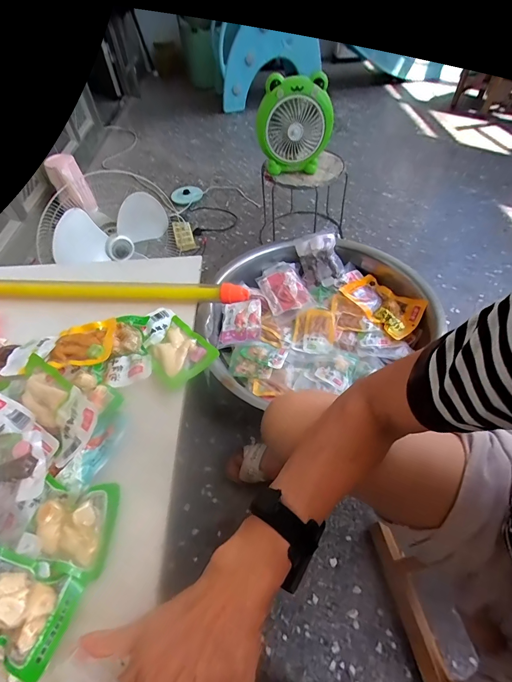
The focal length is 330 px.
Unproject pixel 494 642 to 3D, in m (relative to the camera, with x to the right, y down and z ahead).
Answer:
(0.271, 0.344, 0.379)

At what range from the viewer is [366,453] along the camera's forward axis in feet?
1.034

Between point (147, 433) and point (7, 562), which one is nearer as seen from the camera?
point (7, 562)

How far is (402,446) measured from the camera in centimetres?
38.1

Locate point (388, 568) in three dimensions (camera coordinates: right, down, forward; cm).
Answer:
(27.3, 47.0, 68.4)

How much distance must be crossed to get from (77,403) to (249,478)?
0.503m

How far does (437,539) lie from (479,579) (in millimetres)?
57

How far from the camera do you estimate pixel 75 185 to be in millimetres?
1456

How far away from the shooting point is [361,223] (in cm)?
141.8

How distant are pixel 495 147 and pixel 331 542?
2.221 metres

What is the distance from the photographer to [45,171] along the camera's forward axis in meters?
1.493

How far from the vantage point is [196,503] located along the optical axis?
0.779m

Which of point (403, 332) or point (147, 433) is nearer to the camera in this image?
point (147, 433)

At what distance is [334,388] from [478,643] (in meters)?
0.498

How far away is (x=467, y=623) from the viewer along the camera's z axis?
0.406m

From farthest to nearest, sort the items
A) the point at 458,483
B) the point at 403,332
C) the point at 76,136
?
the point at 76,136 > the point at 403,332 > the point at 458,483

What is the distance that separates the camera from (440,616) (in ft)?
2.120

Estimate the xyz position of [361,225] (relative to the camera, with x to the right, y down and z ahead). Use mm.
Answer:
(448, -494, 1414)

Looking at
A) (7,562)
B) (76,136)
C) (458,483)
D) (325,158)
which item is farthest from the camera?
(76,136)

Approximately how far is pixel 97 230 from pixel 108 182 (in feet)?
3.036

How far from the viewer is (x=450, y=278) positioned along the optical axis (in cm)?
121.0

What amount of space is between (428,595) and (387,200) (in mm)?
1488

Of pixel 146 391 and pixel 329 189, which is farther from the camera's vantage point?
pixel 329 189
